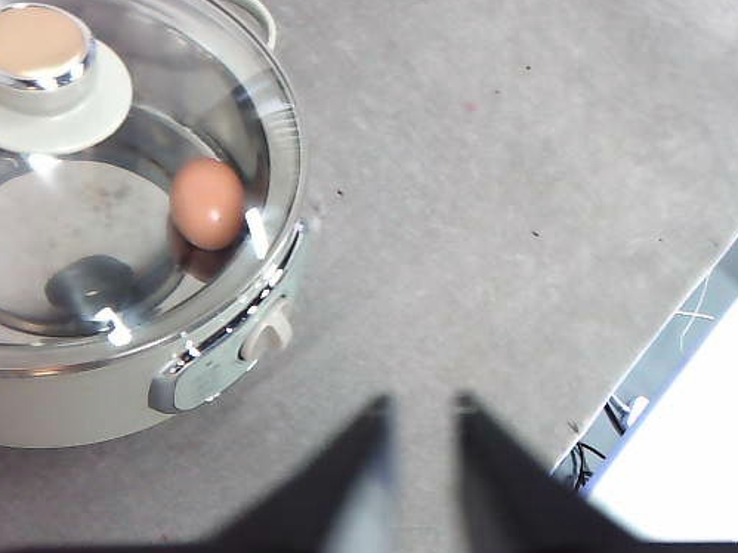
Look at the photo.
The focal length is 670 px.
To put the lid on the opposite side of the egg at (207, 194) in the camera's view, should it be moved left or right?

right

Which side should I shove the lid from, left or right, so it slides out of the frame across the more distant side edge?

left

